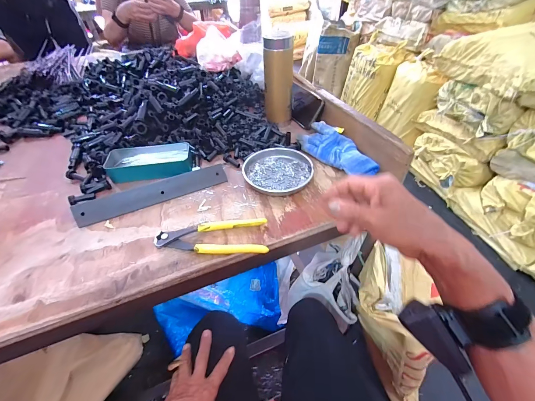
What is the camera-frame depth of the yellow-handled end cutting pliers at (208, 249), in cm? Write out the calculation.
Edge pixels: (160, 232), (264, 224)
True span parallel to the image plane ≈ 15.7 cm
Apparent span = sqrt((264 - 160)^2 + (232 - 224)^2) = 104 px
Focal length ≈ 250 px
Distance from the camera = focal length * true span / apparent span = 250 * 15.7 / 104 = 37.7 cm
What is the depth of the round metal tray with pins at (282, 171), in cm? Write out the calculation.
Edge pixels: (241, 171), (314, 171)
True span parallel to the image plane ≈ 13.9 cm
Apparent span = 314 - 241 = 73 px
Distance from the camera = focal length * true span / apparent span = 250 * 13.9 / 73 = 47.6 cm
